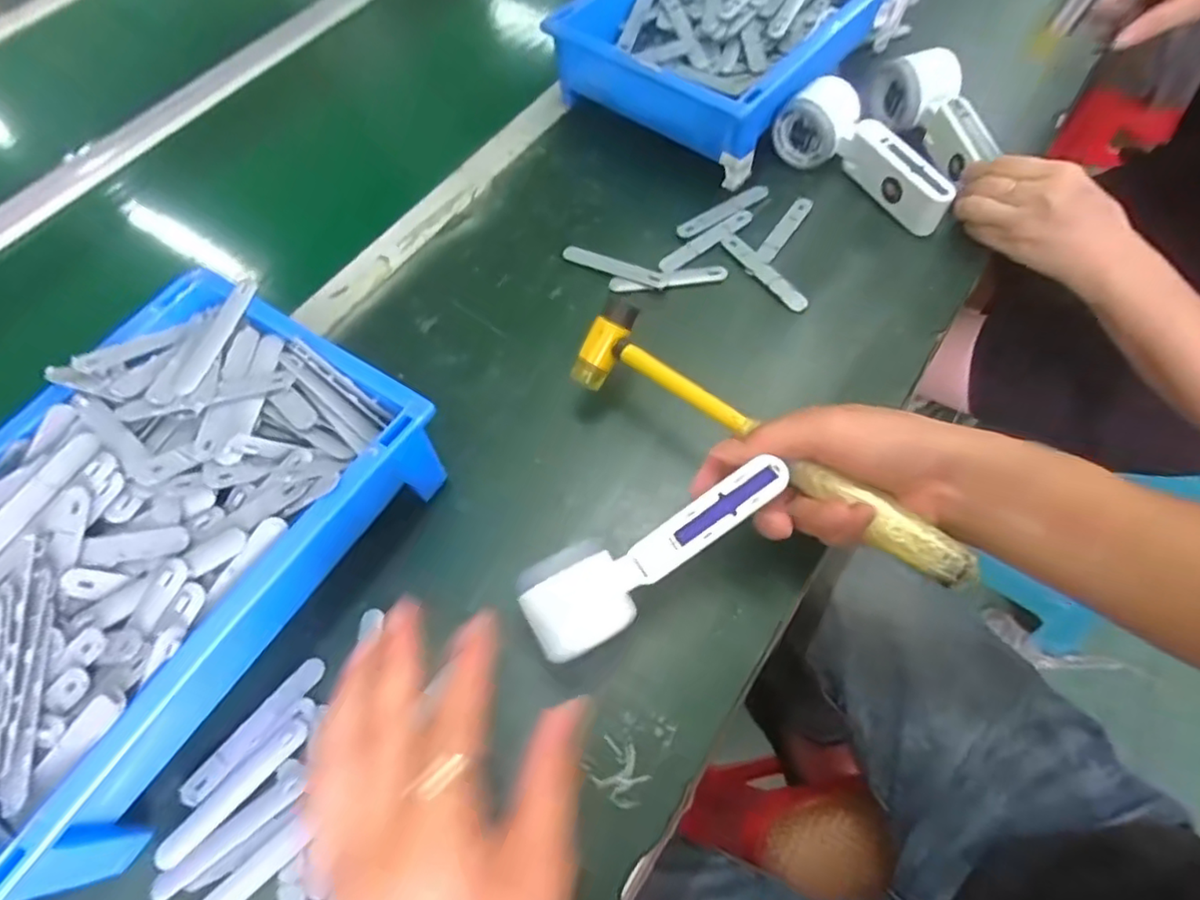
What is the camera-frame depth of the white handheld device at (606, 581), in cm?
34.5
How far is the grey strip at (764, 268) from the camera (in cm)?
50.7
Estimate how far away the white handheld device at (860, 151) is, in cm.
53.4
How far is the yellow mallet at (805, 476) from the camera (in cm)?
37.5
